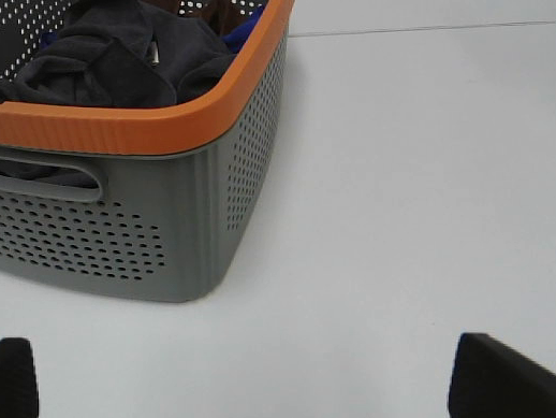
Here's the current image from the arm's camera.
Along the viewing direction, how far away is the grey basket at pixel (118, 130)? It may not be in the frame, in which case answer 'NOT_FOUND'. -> 0.270 metres
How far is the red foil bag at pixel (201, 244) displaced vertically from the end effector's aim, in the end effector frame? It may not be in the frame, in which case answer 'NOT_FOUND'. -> NOT_FOUND
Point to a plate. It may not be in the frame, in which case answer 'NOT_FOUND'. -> NOT_FOUND
